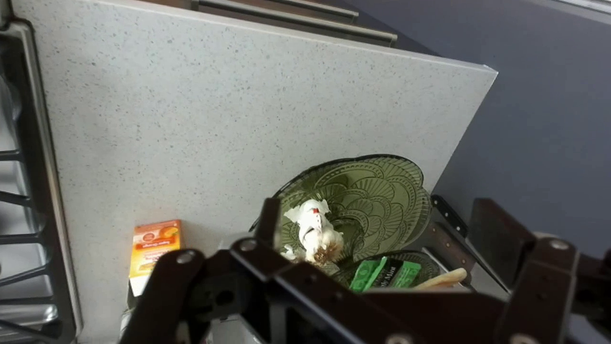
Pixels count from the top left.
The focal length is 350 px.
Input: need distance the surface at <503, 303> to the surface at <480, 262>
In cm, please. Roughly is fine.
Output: Around 59 cm.
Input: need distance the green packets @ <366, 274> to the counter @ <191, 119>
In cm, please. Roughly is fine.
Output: Around 30 cm.
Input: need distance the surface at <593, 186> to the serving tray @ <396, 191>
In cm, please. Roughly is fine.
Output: Around 26 cm.
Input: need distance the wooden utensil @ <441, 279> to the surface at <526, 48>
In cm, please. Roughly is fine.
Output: Around 38 cm.
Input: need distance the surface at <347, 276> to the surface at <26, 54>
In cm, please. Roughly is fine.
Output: Around 42 cm.
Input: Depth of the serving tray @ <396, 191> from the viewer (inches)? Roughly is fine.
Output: Around 21 in.
